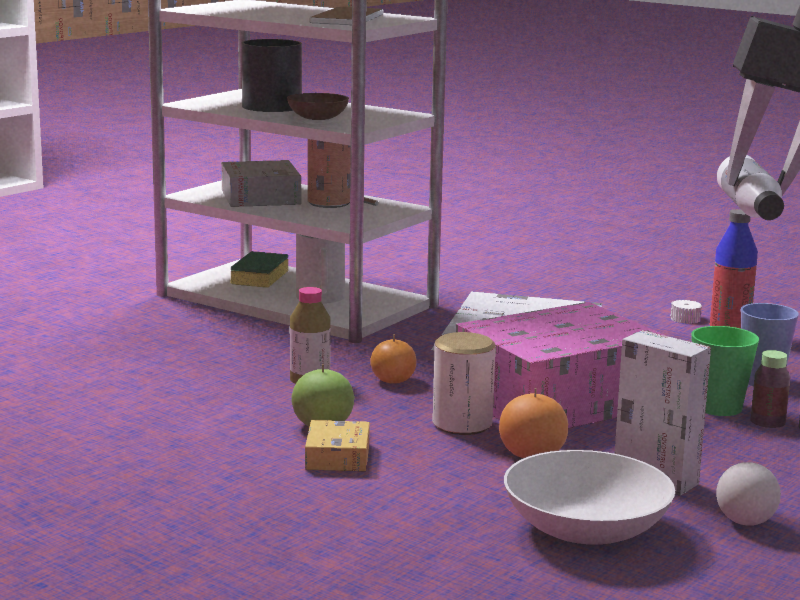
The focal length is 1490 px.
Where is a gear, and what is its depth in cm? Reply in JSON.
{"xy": [686, 311], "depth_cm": 224.6}
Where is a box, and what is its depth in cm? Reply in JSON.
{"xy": [337, 445], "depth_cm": 169.9}
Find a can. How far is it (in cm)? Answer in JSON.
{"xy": [328, 174], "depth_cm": 222.3}
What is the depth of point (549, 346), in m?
1.840
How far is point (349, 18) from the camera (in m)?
2.082
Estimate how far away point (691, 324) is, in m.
2.247
